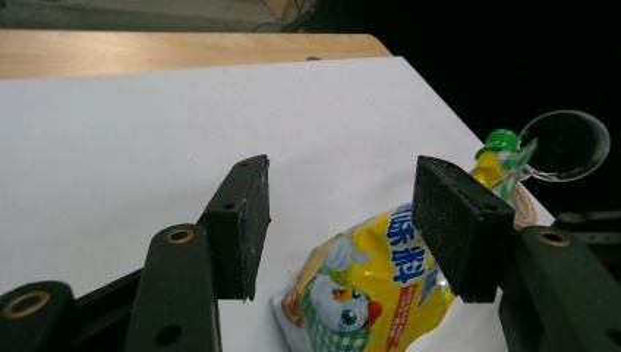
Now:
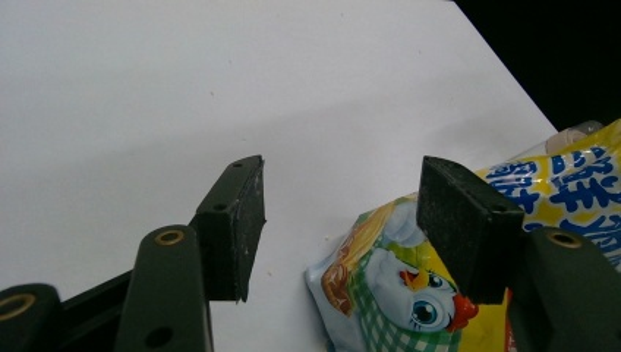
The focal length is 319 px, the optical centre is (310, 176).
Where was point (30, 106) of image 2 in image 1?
[50, 184]
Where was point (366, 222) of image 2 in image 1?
[315, 254]
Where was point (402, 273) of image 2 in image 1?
[334, 291]
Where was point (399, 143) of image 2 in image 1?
[351, 185]
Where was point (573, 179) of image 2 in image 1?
hidden
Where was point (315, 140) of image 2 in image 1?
[278, 189]
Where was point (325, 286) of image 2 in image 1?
[284, 307]
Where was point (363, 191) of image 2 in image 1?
[320, 228]
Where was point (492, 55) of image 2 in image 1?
[437, 99]
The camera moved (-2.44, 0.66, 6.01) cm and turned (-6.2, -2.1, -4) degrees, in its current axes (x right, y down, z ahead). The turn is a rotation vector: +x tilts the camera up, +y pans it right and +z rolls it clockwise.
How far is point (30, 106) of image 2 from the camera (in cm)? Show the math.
In image 1: (50, 184)
Lens distortion: small
Without the rotation = (50, 184) rotated by (6.2, 2.1, 4) degrees = (69, 132)
Disparity in x = 69 - 30 = 39 px
Pixels from centre = 69 - 310 = -241 px
Depth = (focal length * move right - pixels from centre * move ahead) / disparity = (319 * (-2.44) - (-241) * 6.01) / 39 = (-778.36 - (-1448.41)) / 39 = 670.05 / 39 = 17.2 cm
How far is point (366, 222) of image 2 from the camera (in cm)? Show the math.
In image 1: (315, 254)
Lens distortion: small
Without the rotation = (315, 254) rotated by (6.2, 2.1, 4) degrees = (322, 219)
Disparity in x = 322 - 366 = -44 px
Pixels from centre = 322 - 310 = 12 px
Depth = (focal length * move right - pixels from centre * move ahead) / disparity = (319 * (-2.44) - 12 * 6.01) / (-44) = (-778.36 - 72.12) / (-44) = -850.48 / (-44) = 19.3 cm
